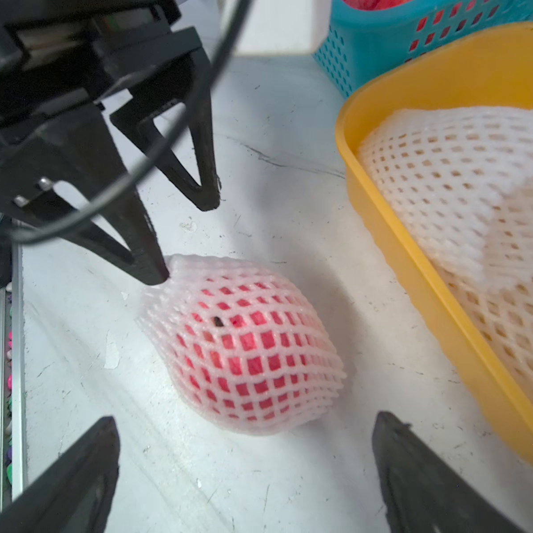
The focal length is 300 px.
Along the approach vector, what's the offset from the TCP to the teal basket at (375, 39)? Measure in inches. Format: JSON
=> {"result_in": 6.7}
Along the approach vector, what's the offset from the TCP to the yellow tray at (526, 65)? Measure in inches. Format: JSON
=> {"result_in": 7.0}
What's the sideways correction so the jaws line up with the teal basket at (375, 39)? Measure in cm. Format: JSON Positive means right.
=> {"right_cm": 8.5}
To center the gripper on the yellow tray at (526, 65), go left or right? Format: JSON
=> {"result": "right"}
